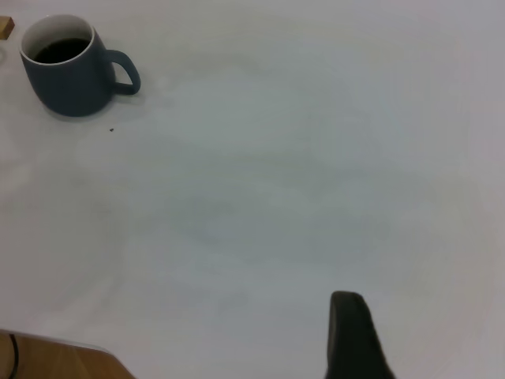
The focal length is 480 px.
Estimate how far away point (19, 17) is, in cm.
67.7
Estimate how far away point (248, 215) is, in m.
0.528
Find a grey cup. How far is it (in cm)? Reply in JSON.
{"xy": [67, 71], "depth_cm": 52.9}
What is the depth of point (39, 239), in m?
0.508
